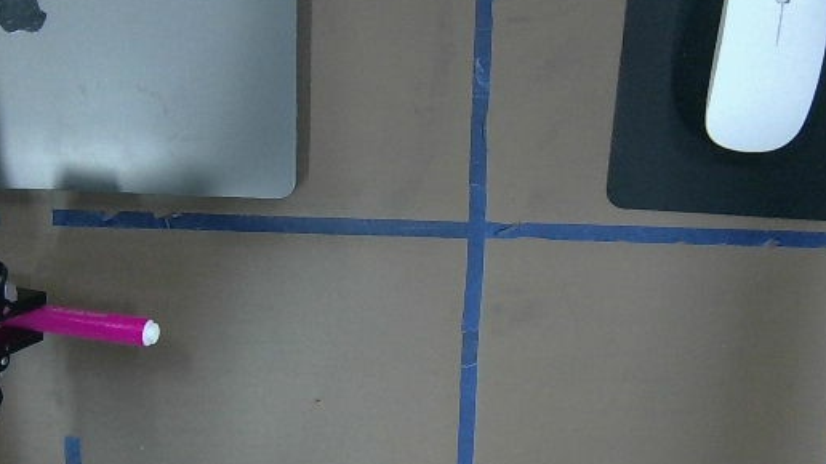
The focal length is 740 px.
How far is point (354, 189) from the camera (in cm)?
43.4
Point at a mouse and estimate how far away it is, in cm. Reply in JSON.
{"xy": [773, 23], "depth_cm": 39.7}
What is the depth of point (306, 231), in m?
0.438
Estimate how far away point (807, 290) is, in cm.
45.1
